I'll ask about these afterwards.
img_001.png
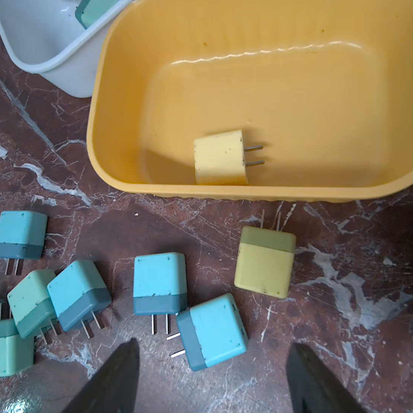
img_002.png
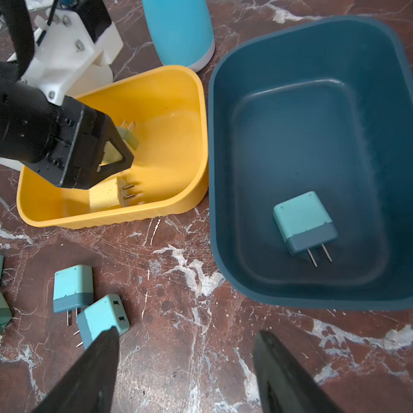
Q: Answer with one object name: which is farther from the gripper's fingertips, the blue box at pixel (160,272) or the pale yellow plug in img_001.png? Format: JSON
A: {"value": "pale yellow plug"}
